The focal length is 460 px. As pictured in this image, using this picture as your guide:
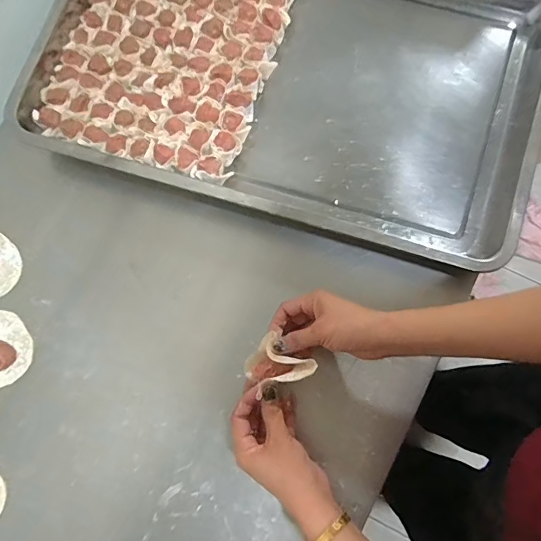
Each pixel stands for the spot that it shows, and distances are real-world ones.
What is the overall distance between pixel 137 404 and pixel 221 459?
4.49 inches

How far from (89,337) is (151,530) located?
221mm

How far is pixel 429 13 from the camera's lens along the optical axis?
1.954 feet

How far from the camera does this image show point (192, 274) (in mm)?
551

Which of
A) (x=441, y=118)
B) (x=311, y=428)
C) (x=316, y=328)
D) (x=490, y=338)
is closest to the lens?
(x=490, y=338)

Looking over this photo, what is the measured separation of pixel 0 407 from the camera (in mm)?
525

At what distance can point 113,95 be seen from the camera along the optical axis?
1.884 ft

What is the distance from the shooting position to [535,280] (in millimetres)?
1257

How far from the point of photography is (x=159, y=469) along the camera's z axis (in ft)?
1.638

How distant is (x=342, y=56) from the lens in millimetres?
608

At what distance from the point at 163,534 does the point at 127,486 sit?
6.4 centimetres

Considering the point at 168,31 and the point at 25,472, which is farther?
the point at 168,31

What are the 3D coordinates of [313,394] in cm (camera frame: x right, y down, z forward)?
(5.0, 13.9, 50.1)

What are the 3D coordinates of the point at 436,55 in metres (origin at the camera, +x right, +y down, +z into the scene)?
(0.212, -0.268, 0.586)

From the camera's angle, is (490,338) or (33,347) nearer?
(490,338)

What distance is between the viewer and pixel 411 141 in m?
0.559

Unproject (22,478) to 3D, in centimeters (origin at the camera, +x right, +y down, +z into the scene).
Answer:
(-26.7, 22.8, 50.9)

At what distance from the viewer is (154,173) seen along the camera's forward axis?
1.727ft

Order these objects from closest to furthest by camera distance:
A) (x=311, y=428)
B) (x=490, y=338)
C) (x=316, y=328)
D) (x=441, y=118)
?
(x=490, y=338) → (x=316, y=328) → (x=311, y=428) → (x=441, y=118)

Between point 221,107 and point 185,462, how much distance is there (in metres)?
0.405

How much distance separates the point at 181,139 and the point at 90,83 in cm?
13.2

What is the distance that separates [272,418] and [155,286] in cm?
21.6

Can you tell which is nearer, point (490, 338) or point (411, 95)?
point (490, 338)
